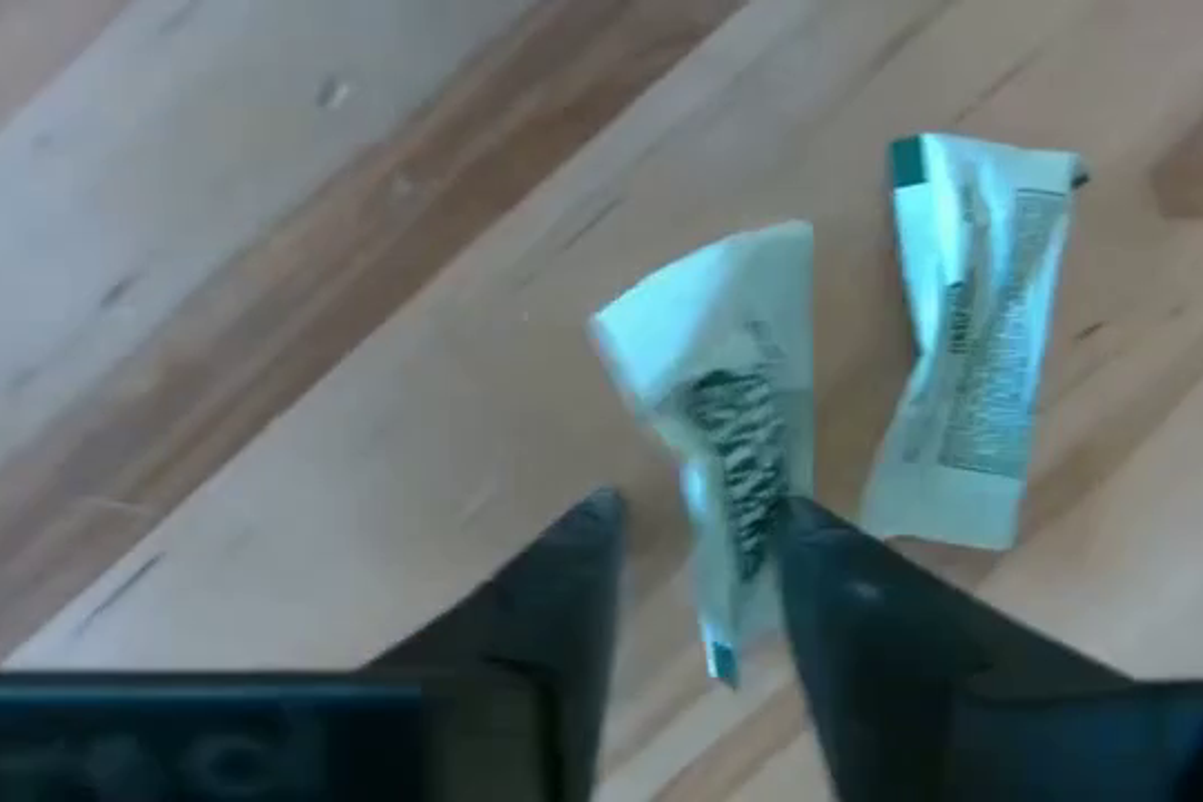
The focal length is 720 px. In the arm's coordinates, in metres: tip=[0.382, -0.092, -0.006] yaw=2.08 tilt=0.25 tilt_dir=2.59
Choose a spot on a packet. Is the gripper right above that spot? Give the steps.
Packet: pixel (702, 335)
Going straight down, the gripper lands at: (706, 533)
Error right in the picture ~ -0.003 m
Error up in the picture ~ 0.031 m
Picture right, in the arm's axes = (cos(yaw), sin(yaw)) = (cos(2.08), sin(2.08)) = (-0.487, 0.873)
Picture up, in the arm's axes = (-sin(yaw), cos(yaw)) = (-0.873, -0.487)
Move = error right * picture right + error up * picture up = -0.003 * (-0.487, 0.873) + 0.031 * (-0.873, -0.487) = (-0.026, -0.018) m
Target = tip + move = (0.382, -0.092) + (-0.026, -0.018) = (0.356, -0.110) m
Length of the move = sqrt((-0.026)**2 + (-0.018)**2) = 0.032 m
Lined up (within 0.02 m)? 0.032 >= 0.02, so no
